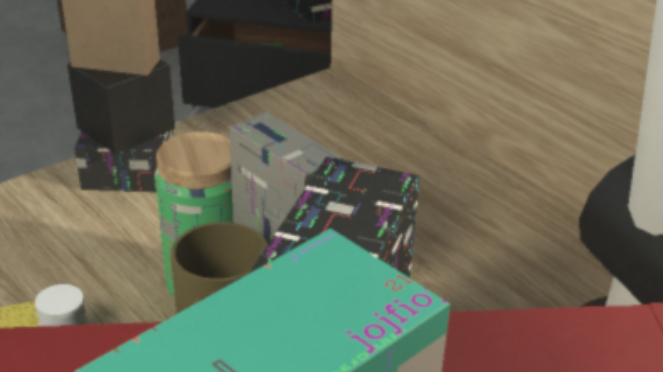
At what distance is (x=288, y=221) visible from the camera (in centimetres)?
57.4

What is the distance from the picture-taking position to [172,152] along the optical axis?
30.14 inches

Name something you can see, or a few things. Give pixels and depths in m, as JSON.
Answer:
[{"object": "box", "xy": [110, 14], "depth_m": 0.874}]

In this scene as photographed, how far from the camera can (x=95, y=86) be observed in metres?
0.90

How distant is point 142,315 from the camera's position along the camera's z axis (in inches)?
31.85

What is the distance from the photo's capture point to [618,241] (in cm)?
67.8
